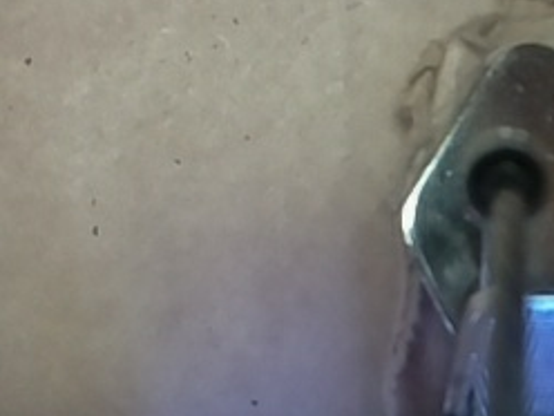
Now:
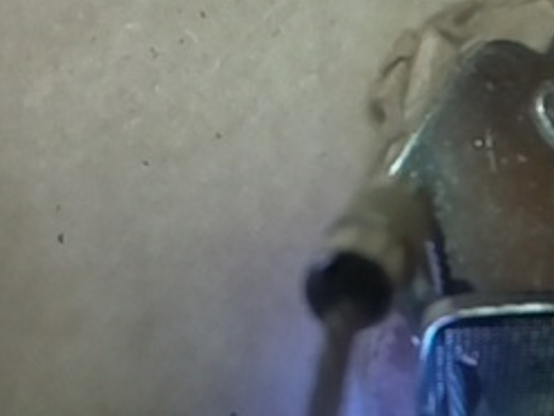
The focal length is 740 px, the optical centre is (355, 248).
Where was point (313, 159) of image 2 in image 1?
[337, 163]
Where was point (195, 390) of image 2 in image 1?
[219, 378]
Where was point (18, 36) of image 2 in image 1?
[60, 38]
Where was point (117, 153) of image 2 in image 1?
[151, 151]
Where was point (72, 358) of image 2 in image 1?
[104, 345]
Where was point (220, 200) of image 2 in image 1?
[247, 198]
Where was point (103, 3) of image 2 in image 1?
[142, 8]
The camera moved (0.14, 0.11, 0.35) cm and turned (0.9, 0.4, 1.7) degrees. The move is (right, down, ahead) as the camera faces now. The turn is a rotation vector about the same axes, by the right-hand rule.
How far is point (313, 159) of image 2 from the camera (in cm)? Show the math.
Same point in image 1: (337, 163)
Lens distortion: small
With the camera's turn undone = (337, 163) rotated by (-0.9, -0.4, -1.7) degrees = (330, 175)
Disparity in x = 330 - 313 = 17 px
Pixels from centre = 330 - 355 = -25 px
Depth = (focal length * move right - pixels from centre * move ahead) / disparity = (740 * 0.14 - (-25) * 0.35) / 17 = (103.6 - (-8.75)) / 17 = 112.35 / 17 = 6.6 cm
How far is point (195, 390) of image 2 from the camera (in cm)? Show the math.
Same point in image 1: (219, 378)
Lens distortion: small
With the camera's turn undone = (219, 378) rotated by (-0.9, -0.4, -1.7) degrees = (217, 394)
Disparity in x = 217 - 195 = 22 px
Pixels from centre = 217 - 355 = -138 px
Depth = (focal length * move right - pixels from centre * move ahead) / disparity = (740 * 0.14 - (-138) * 0.35) / 22 = (103.6 - (-48.3)) / 22 = 151.9 / 22 = 6.9 cm
